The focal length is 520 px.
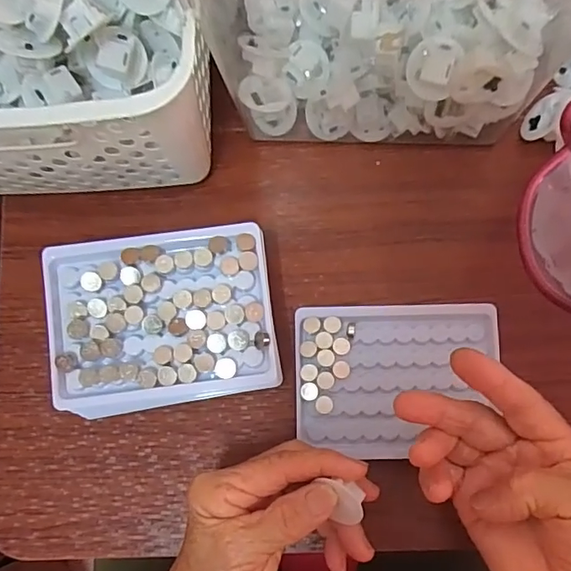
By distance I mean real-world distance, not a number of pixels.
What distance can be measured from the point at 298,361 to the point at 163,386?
0.09m

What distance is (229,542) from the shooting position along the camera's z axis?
24.7 cm

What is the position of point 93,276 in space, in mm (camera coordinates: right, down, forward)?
(-114, -3, 319)

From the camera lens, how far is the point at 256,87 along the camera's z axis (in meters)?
0.36

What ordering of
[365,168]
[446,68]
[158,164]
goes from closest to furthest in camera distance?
[446,68] → [158,164] → [365,168]

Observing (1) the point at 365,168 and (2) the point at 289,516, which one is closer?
(2) the point at 289,516

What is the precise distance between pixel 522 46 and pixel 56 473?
0.38 meters

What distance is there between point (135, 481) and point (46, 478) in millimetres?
59

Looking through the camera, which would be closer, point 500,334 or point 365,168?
point 500,334

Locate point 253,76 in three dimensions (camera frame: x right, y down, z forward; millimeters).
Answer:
(-19, -127, 354)

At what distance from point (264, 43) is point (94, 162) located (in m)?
0.13

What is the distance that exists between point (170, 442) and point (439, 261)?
0.22 meters

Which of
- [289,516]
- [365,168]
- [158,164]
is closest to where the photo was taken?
[289,516]

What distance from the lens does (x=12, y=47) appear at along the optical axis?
0.31 meters

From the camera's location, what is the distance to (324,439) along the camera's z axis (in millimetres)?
315

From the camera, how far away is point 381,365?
0.33 metres

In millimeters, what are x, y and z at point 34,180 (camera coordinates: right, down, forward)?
(-159, -63, 352)

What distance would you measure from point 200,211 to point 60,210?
96 mm

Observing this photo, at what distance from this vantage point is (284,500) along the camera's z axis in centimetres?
25.6

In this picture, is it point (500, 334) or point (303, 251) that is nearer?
point (500, 334)

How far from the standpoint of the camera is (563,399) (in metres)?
0.31

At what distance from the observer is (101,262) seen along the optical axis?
0.32 meters

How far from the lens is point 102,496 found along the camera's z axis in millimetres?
321
